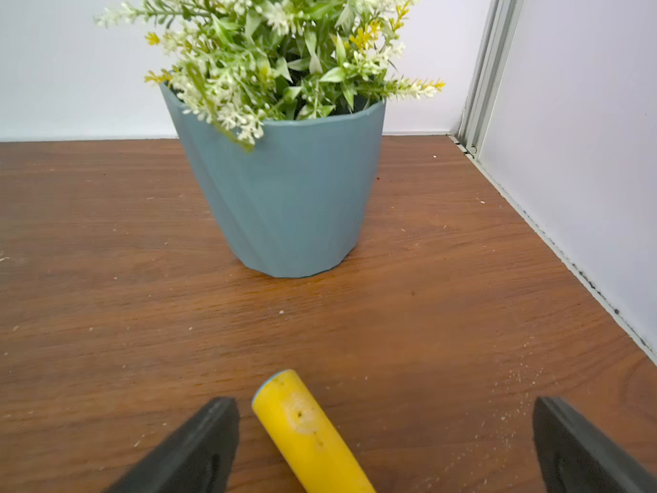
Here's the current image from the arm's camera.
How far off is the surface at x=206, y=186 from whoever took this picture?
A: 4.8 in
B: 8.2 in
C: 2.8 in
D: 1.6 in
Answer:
B
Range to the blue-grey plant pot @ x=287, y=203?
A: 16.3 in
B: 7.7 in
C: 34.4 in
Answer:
B
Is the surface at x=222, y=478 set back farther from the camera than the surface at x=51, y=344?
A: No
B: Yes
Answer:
A
